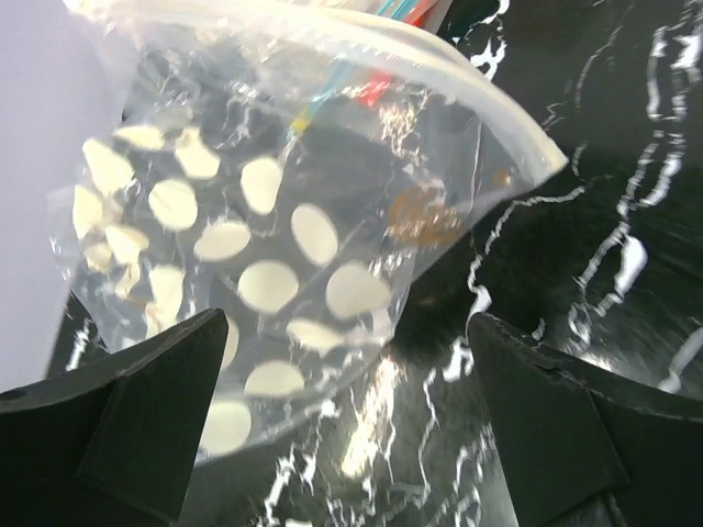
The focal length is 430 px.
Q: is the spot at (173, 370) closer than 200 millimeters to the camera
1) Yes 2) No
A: 1
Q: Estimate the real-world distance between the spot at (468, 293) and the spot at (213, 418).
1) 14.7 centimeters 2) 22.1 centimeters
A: 1
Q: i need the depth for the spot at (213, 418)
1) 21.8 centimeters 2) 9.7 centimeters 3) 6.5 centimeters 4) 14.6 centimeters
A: 1
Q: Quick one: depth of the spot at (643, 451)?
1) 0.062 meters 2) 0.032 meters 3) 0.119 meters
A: 1
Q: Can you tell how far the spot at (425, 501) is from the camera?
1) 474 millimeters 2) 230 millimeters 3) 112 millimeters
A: 2
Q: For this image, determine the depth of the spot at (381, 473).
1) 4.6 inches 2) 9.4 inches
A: 2
